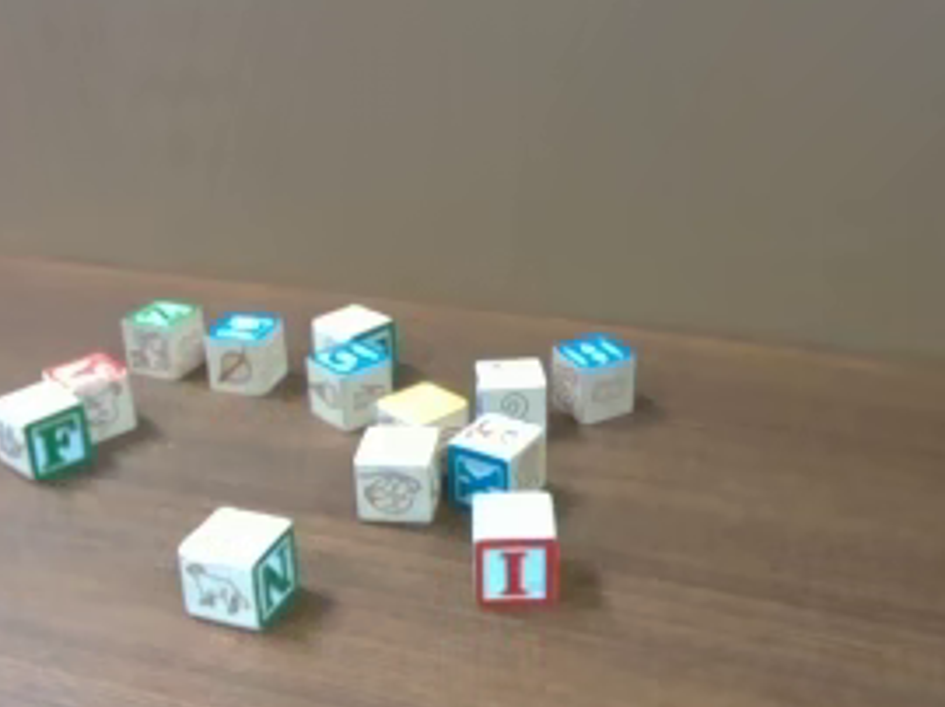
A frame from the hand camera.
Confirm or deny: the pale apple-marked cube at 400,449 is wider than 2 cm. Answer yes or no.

yes

